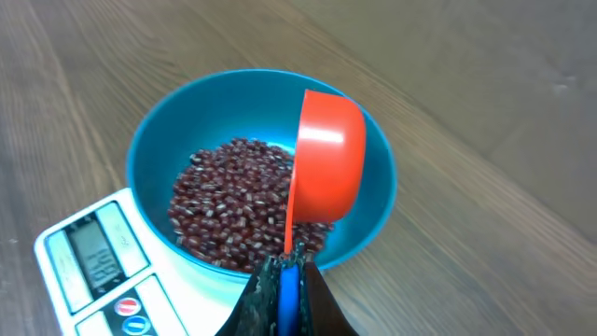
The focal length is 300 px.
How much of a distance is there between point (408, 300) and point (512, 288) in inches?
4.15

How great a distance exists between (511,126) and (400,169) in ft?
0.439

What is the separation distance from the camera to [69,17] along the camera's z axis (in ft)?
1.417

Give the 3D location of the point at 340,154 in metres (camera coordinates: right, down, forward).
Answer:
(0.020, -0.005, 0.133)

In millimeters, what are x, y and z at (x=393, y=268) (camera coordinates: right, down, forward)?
(86, 90, 268)

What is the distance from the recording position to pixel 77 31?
414 mm

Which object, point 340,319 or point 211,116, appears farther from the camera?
point 211,116

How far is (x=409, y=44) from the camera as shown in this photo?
400 millimetres

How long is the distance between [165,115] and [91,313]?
141 millimetres

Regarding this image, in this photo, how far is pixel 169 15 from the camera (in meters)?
0.474

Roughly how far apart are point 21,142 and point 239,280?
0.934ft

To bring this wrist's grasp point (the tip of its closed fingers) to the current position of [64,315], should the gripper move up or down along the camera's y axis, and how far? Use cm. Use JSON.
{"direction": "down", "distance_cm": 6.4}

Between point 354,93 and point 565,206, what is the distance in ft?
0.897

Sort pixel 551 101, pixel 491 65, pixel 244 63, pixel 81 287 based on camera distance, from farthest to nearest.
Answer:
pixel 244 63 > pixel 491 65 > pixel 551 101 > pixel 81 287

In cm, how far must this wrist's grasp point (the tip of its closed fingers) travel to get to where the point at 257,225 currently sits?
11.3

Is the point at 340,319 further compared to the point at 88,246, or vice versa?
the point at 88,246

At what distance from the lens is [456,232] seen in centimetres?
30.2

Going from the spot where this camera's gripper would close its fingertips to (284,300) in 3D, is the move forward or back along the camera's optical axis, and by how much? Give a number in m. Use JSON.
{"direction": "back", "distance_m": 0.020}

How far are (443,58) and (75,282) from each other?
0.430 m

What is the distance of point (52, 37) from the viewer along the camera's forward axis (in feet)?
1.301

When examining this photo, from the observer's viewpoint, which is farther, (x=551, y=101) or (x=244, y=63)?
(x=244, y=63)

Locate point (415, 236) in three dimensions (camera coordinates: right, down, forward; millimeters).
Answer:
(116, 68, 293)

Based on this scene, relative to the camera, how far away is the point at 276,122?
27.0 centimetres

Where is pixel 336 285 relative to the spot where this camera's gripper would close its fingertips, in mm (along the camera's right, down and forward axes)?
(34, 64, 157)

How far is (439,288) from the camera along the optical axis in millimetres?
263

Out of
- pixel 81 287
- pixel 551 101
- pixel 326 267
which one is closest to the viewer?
pixel 326 267

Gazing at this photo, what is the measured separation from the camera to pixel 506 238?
12.09 inches
